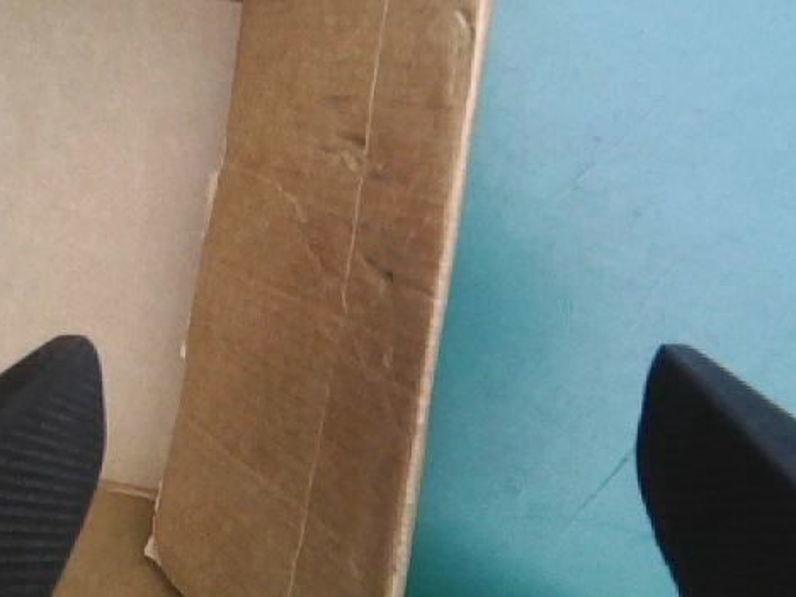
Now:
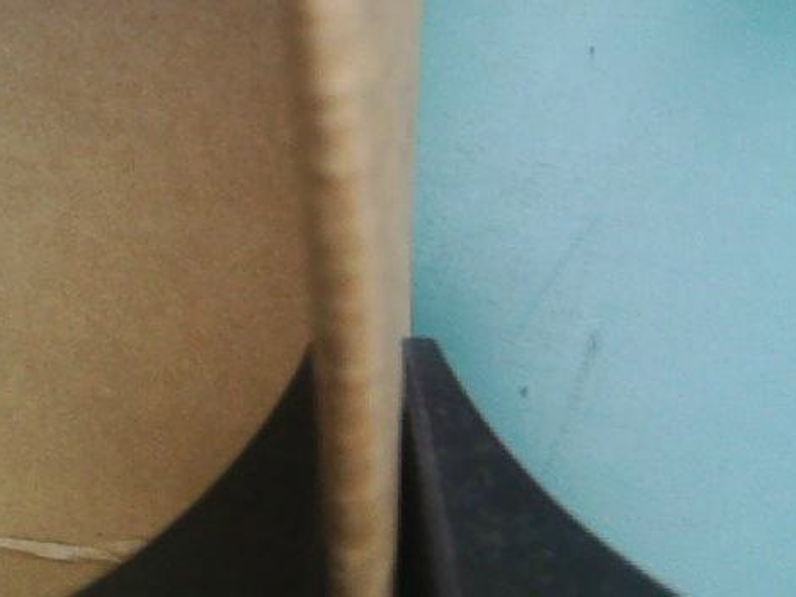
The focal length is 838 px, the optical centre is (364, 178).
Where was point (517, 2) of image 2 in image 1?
out of view
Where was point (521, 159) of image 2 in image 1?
[790, 140]
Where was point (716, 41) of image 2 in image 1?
out of view
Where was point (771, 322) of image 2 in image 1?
out of view
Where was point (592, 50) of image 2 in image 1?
out of view
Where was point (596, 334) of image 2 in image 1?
out of view
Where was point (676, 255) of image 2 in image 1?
out of view
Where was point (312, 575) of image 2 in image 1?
on the gripper
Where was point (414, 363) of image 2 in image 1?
on the gripper
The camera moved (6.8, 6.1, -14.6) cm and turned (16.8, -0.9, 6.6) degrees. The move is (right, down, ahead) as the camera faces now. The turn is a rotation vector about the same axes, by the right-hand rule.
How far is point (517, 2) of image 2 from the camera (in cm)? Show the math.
Match in image 1: out of view, so can't triangulate
Depth ≈ 43.7 cm
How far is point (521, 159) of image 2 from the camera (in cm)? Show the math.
Match in image 1: (790, 140)
Lens distortion: small
Without the rotation = (790, 140) rotated by (-16.8, 0.9, -6.6) degrees = (823, 338)
Parallax in x = 823 − 521 = 302 px
Pixels from centre = 823 − 364 = 459 px
Depth = (focal length × move right − pixels from centre × move ahead) / parallax = (838 × 6.8 − 459 × (-14.6)) / 302 = (5698.4 − (-6701.4)) / 302 = 12399.8 / 302 = 41.1 cm
